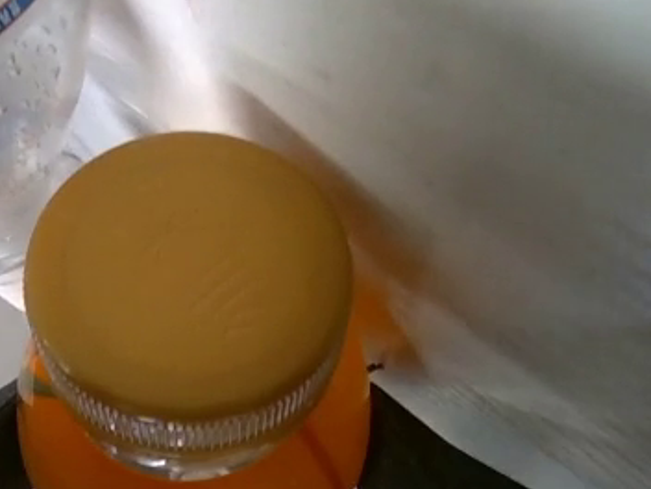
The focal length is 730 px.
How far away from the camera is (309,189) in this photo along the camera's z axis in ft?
0.304

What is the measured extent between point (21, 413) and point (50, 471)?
0.013 meters

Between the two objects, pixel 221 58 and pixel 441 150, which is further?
pixel 221 58

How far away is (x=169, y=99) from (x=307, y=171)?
0.140ft

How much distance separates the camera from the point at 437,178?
0.252 feet

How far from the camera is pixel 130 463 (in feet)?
0.315

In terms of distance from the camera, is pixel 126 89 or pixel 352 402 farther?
pixel 126 89

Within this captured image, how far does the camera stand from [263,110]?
100 millimetres

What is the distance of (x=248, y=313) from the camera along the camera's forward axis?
82 millimetres

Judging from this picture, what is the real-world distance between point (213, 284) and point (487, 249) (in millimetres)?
30

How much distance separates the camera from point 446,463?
97 mm

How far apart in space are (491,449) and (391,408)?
0.025 metres

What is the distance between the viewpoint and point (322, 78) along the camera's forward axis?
80 millimetres

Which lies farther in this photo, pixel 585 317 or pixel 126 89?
pixel 126 89

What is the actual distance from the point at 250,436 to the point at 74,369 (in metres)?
0.023

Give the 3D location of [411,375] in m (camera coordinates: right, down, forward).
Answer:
(0.016, 0.025, 0.139)

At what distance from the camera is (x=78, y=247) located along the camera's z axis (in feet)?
0.276

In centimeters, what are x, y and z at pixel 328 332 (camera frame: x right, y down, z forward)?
(0.0, 1.0, 8.4)

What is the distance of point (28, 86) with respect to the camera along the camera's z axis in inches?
4.18

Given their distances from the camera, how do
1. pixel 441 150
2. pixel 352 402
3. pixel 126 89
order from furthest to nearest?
pixel 126 89 → pixel 352 402 → pixel 441 150

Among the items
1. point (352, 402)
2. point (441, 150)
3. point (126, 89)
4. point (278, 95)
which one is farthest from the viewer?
point (126, 89)

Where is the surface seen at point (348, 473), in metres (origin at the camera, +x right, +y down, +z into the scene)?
(0.004, 0.036, 0.114)
